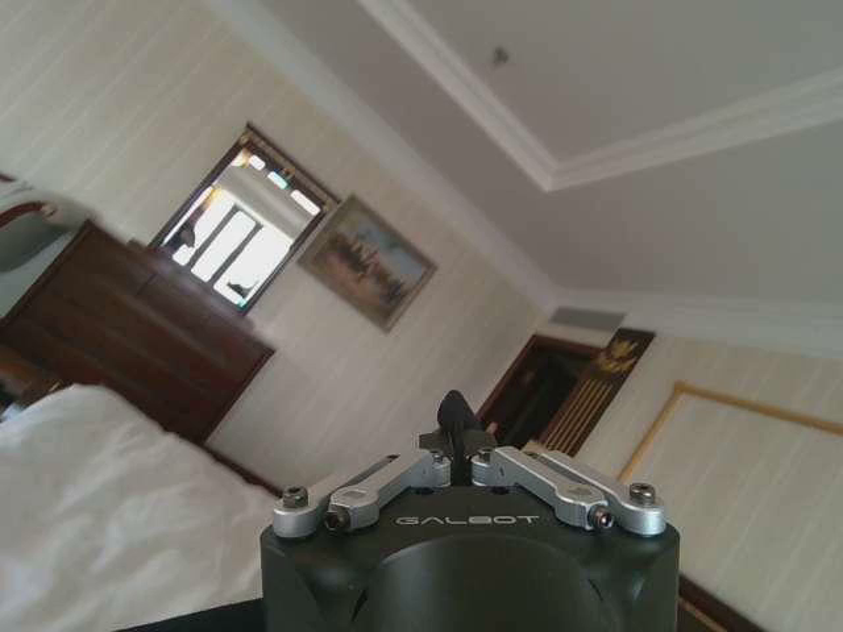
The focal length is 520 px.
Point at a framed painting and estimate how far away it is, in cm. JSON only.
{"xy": [358, 256], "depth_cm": 349.5}
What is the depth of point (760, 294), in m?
2.45
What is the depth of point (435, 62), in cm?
256.5
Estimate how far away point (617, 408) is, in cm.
282.3
